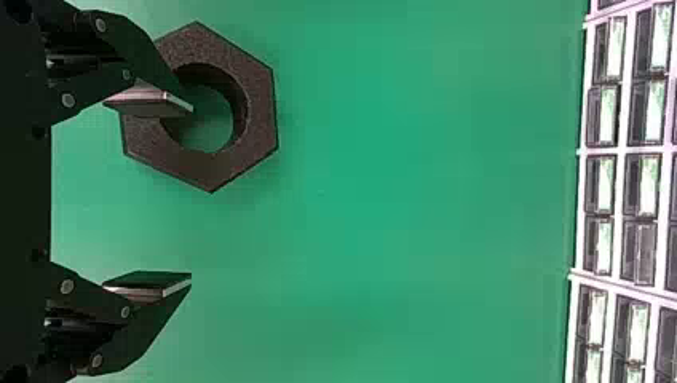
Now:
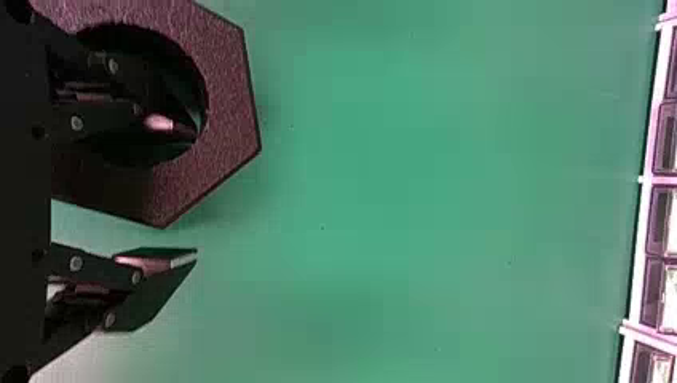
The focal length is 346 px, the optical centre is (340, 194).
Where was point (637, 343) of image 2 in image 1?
[581, 285]
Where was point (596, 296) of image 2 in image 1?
[546, 249]
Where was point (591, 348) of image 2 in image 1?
[545, 292]
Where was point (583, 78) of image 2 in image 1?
[524, 73]
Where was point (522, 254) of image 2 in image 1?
[482, 217]
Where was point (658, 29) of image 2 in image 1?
[585, 28]
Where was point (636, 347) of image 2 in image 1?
[580, 288]
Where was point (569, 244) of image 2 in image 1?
[520, 208]
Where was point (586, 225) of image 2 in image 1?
[535, 192]
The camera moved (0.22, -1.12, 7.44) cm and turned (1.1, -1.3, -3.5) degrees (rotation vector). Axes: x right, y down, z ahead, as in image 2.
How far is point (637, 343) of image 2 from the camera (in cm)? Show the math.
Same point in image 1: (581, 285)
Lens distortion: small
Without the rotation = (581, 285) rotated by (-1.1, 1.3, 3.5) degrees = (588, 309)
Disparity in x = 588 - 637 = -49 px
Pixels from centre = 588 - 340 = 248 px
Depth = (focal length * move right - pixels from centre * move ahead) / disparity = (346 * 0.22 - 248 * 7.44) / (-49) = (76.12 - 1845.12) / (-49) = -1769 / (-49) = 36.1 cm
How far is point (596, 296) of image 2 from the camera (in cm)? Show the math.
Same point in image 1: (546, 249)
Lens distortion: small
Without the rotation = (546, 249) rotated by (-1.1, 1.3, 3.5) degrees = (554, 270)
Disparity in x = 554 - 596 = -42 px
Pixels from centre = 554 - 340 = 214 px
Depth = (focal length * move right - pixels from centre * move ahead) / disparity = (346 * 0.22 - 214 * 7.44) / (-42) = (76.12 - 1592.16) / (-42) = -1516.04 / (-42) = 36.1 cm
